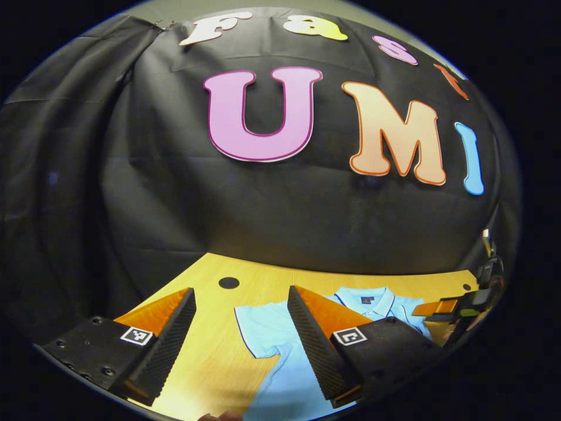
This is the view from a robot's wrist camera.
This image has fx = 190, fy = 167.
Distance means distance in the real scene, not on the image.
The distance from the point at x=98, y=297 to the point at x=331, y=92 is one hundred ten centimetres.
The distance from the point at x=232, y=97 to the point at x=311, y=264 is fifty-five centimetres.
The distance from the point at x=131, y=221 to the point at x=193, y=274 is thirty centimetres.
